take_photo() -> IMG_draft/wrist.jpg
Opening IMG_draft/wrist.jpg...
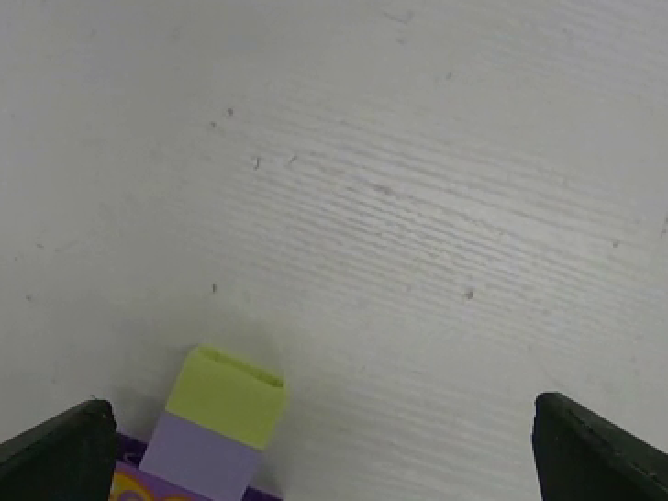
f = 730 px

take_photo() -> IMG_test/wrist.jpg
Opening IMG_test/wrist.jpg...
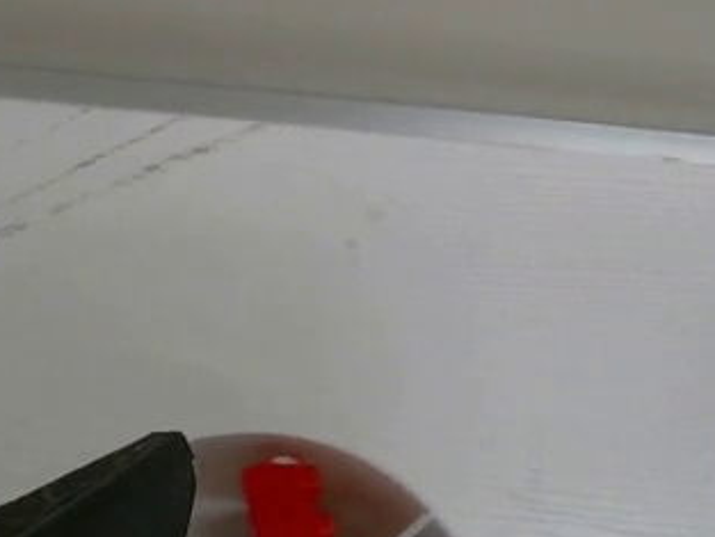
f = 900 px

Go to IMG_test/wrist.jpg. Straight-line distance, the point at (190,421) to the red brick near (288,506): 113 millimeters.
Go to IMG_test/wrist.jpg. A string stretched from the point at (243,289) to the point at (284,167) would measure 66 millimeters.
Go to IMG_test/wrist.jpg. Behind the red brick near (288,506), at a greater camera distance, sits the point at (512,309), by 136 millimeters.
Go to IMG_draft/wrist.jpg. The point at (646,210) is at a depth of 256 millimeters.
